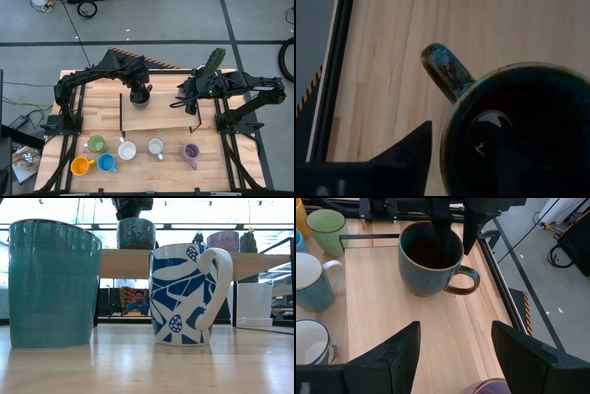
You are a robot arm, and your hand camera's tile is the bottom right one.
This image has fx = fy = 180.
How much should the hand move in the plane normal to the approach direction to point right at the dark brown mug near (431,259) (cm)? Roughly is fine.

3 centimetres left and 1 centimetre up in the end effector's frame.

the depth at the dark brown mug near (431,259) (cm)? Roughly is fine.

30 centimetres from the camera.

